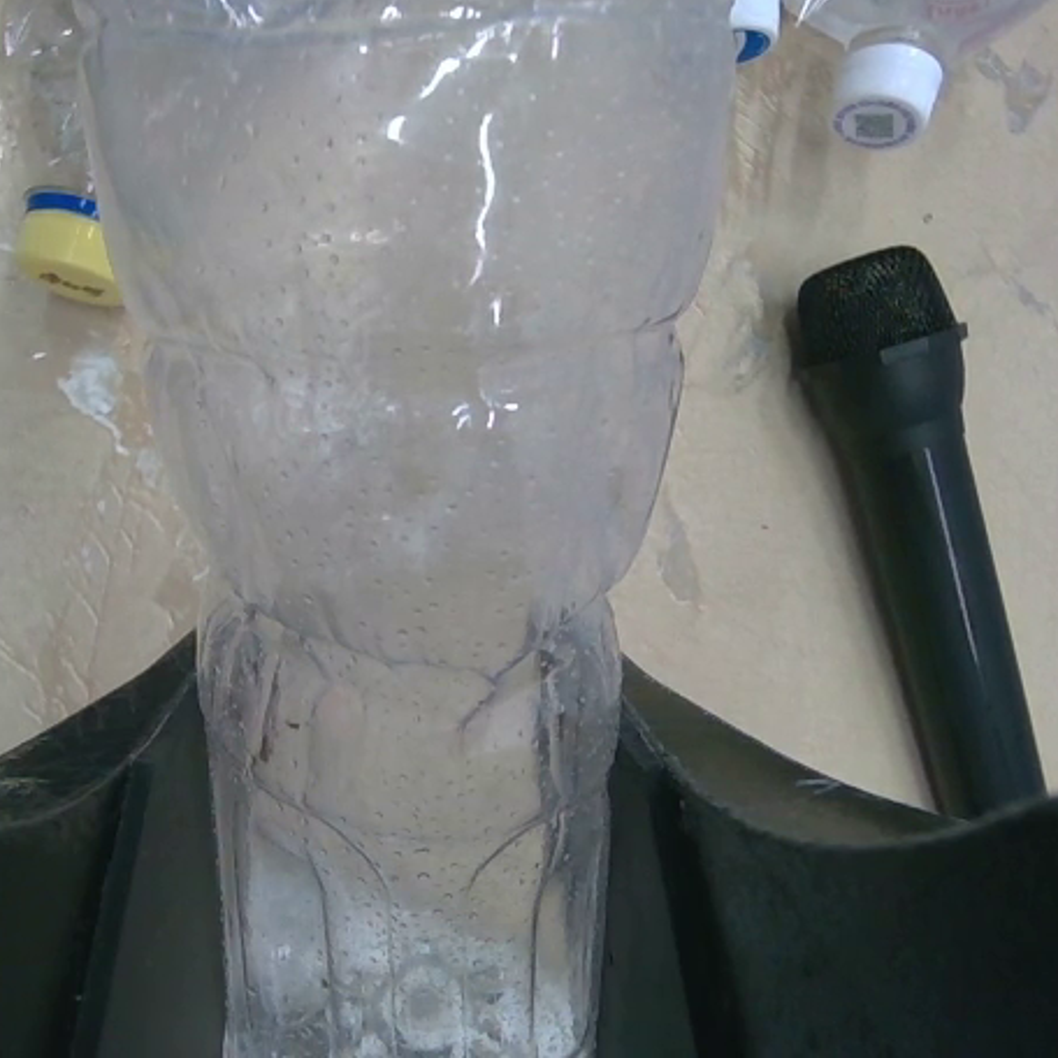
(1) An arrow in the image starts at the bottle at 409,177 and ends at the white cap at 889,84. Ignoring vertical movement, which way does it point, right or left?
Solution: right
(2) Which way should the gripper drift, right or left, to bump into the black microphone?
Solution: right
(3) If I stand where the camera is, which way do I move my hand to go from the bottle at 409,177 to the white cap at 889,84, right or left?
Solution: right
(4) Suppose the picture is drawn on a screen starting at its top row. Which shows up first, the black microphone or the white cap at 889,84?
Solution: the white cap
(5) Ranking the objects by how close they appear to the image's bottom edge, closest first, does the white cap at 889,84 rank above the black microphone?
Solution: no
